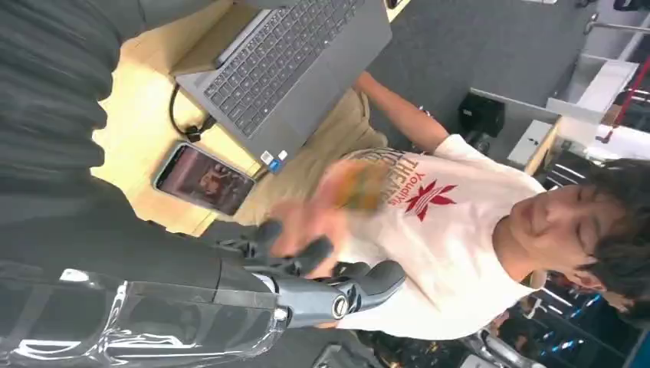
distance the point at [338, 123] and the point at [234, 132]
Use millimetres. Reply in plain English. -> 446 millimetres
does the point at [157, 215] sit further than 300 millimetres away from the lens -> Yep.
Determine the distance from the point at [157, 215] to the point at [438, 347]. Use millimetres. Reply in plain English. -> The distance is about 1690 millimetres.
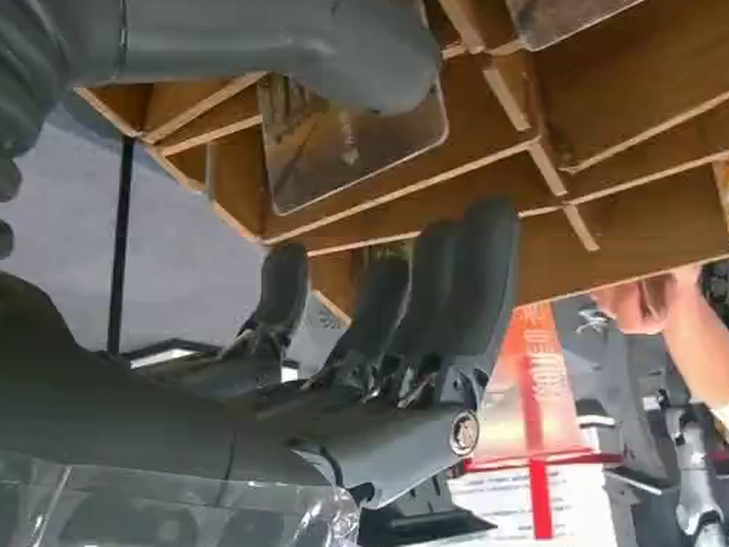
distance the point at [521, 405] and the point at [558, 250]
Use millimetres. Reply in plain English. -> 211 millimetres
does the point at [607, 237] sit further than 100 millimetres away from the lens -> Yep.
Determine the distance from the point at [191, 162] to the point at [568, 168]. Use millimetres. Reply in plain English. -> The distance is about 126 millimetres.
